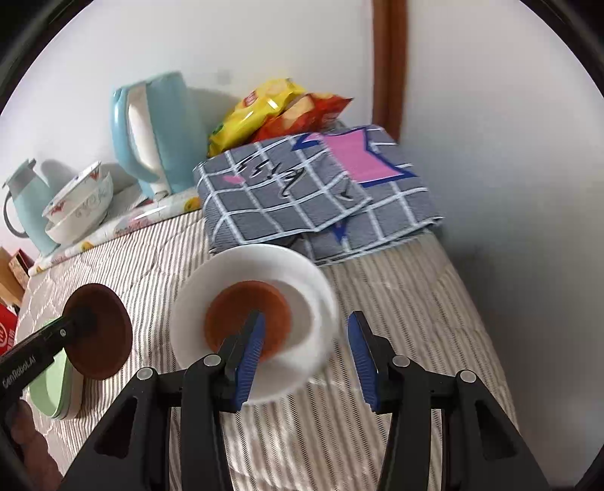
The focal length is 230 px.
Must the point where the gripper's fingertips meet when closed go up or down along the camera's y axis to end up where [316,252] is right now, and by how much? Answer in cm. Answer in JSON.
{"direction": "up", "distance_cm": 4.2}

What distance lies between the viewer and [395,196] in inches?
9.46

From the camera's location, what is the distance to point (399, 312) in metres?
0.20

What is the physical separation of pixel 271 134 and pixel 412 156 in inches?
11.81

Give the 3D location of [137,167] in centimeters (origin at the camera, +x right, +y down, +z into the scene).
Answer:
(-22.0, -11.7, 22.6)

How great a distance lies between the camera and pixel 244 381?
0.07 meters

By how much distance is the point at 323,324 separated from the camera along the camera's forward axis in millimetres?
149

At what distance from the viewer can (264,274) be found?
0.612 feet

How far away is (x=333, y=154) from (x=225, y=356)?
0.811 feet

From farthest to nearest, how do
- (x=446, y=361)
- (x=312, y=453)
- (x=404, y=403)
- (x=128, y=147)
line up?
(x=128, y=147) → (x=446, y=361) → (x=312, y=453) → (x=404, y=403)

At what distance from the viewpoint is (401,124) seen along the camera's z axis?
413mm

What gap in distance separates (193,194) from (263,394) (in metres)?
0.27

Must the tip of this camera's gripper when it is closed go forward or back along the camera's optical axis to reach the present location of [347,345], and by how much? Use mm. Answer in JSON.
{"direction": "forward", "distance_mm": 59}

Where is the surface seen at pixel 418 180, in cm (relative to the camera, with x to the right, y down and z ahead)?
(13.1, -9.2, 24.1)

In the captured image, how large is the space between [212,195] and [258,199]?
50 millimetres

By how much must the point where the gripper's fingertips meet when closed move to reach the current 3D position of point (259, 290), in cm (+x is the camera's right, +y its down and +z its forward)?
(-3.9, -1.1, 5.2)

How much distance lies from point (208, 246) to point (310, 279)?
159 mm

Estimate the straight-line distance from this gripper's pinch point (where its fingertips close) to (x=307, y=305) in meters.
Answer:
0.04

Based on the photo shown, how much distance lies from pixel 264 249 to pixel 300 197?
95mm

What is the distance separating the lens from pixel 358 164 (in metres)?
0.26

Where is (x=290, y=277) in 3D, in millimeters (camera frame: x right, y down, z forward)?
(-13, 15, 179)

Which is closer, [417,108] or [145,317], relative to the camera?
[145,317]

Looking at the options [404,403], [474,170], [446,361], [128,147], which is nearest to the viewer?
[404,403]

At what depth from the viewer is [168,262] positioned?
10.08 inches

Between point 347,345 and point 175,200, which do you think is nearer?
point 347,345

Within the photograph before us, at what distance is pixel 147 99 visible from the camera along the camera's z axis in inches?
7.98
